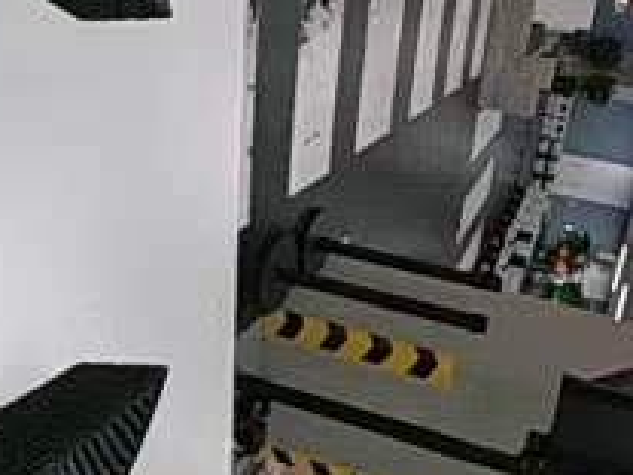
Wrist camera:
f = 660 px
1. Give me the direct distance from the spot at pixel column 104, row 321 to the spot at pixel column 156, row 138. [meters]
0.15 metres
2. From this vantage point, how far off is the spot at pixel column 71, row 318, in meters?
0.53 metres
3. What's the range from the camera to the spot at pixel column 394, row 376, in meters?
2.70 metres
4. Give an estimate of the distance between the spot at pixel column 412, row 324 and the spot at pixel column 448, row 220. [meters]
3.72 metres
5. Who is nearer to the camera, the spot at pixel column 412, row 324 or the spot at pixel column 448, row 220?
the spot at pixel column 412, row 324
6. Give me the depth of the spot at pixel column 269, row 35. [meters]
2.25 metres
